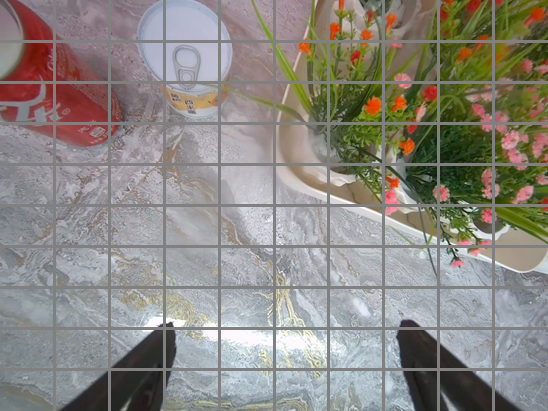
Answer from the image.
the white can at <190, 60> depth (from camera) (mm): 200
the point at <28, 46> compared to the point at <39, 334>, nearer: point at <28, 46>
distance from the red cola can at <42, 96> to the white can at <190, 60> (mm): 102
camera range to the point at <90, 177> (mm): 240
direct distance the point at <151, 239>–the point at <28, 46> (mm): 164
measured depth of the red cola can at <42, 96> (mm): 149
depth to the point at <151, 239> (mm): 251
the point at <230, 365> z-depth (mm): 268
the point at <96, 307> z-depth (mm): 242
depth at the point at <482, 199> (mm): 164
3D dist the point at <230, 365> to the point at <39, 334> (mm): 185
